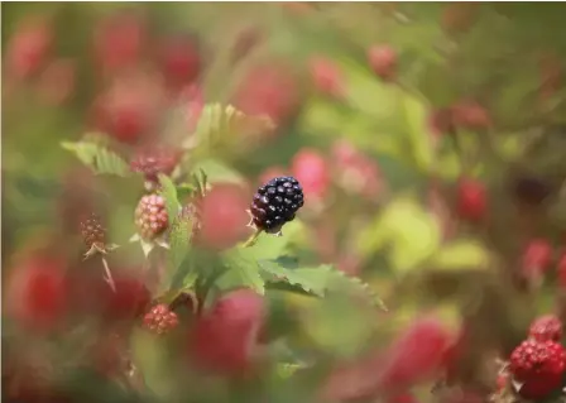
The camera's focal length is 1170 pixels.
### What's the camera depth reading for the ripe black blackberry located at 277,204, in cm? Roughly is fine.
35 centimetres

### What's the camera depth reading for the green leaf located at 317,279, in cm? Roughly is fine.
36 centimetres

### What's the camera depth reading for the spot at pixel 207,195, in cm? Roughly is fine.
36 centimetres

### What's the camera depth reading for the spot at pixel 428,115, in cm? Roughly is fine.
36 centimetres

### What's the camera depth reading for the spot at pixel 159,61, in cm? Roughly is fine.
36 centimetres

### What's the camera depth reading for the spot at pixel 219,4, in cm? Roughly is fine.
36 centimetres

